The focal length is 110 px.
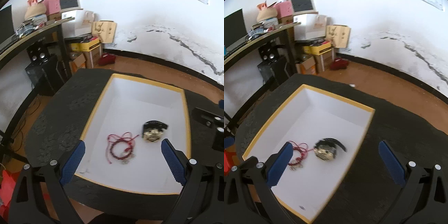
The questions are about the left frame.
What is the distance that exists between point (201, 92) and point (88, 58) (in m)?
1.585

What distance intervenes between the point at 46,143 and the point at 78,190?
19.6 cm

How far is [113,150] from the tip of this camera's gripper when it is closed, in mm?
182

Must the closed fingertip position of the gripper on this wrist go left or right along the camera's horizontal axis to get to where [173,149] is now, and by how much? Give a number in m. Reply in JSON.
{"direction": "right", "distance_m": 0.044}

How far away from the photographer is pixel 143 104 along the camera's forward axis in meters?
0.385

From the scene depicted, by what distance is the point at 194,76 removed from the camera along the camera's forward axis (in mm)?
1262

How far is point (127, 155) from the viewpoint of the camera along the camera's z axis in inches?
10.86

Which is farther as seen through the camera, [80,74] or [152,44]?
[152,44]

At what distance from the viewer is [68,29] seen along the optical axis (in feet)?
2.728

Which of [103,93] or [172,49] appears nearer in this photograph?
[103,93]

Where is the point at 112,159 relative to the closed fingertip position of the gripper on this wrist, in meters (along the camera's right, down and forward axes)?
(-0.012, 0.100, 0.149)

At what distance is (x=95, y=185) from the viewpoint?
0.237 meters

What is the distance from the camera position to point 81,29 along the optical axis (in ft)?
3.061

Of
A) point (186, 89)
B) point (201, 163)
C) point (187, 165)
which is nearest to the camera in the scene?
point (187, 165)

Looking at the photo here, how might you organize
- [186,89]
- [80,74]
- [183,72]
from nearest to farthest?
[80,74], [186,89], [183,72]

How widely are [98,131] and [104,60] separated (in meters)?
1.279

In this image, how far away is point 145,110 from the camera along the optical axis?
0.372 meters

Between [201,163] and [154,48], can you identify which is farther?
[154,48]

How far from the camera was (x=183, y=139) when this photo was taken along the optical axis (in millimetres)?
223

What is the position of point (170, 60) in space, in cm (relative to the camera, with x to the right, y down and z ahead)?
(85.4, -78.8, 128.0)

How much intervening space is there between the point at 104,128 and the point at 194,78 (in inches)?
67.37

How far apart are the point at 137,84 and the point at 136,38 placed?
1.333 meters

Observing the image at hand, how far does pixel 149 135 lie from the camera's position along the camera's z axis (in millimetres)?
279

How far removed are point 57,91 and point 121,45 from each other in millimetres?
1374

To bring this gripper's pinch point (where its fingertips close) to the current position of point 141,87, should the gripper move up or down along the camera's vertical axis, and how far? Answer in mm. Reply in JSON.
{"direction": "up", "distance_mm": 116}

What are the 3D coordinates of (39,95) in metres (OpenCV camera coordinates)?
(-0.920, -0.209, 1.092)

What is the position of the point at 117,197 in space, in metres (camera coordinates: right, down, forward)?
(0.007, 0.227, 0.215)
